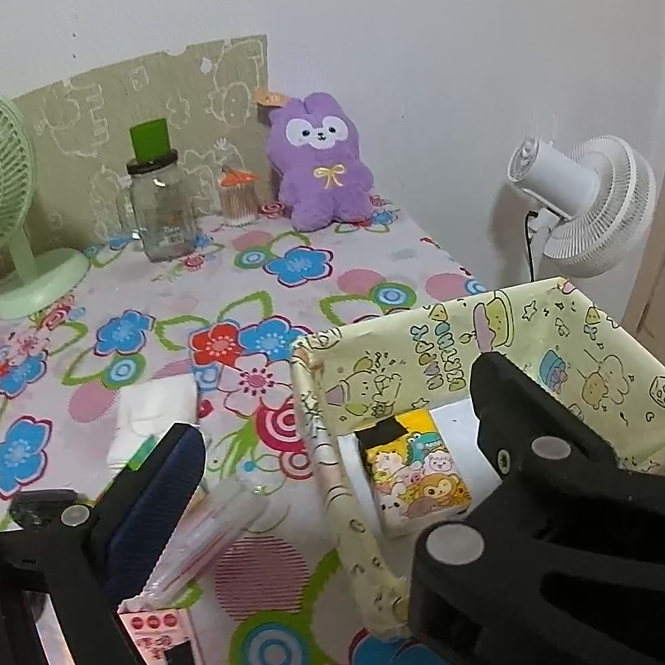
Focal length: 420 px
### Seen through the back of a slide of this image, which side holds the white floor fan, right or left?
left

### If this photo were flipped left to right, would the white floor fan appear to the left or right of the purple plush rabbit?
left

